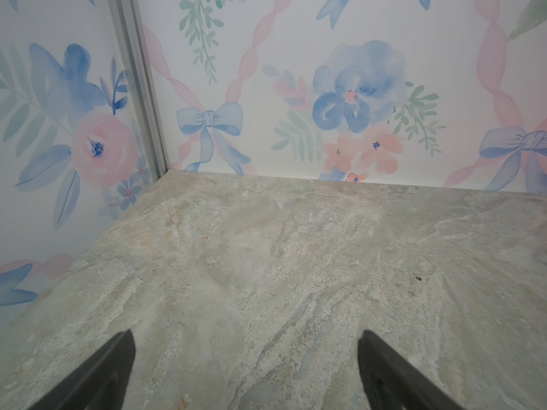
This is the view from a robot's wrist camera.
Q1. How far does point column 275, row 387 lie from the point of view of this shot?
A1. 7.1 inches

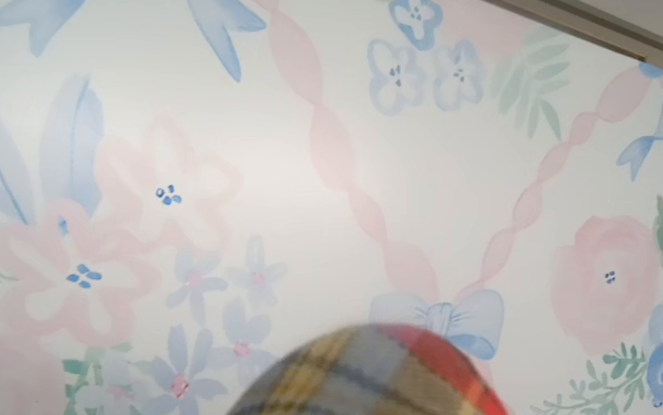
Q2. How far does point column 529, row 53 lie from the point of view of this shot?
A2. 20.6 inches

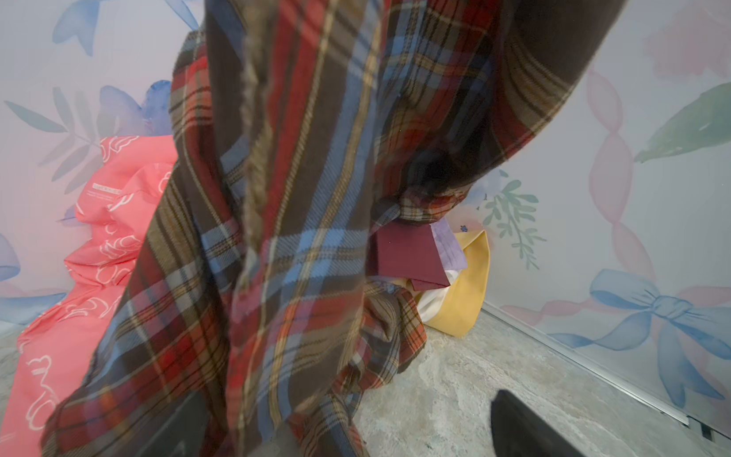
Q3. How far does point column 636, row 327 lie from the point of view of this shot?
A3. 15.1 inches

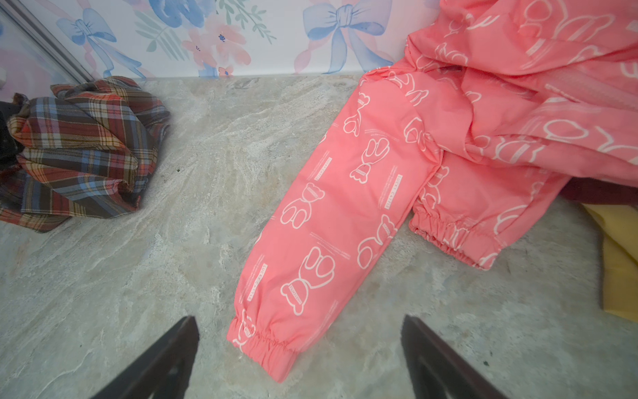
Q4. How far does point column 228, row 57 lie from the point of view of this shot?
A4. 18.3 inches

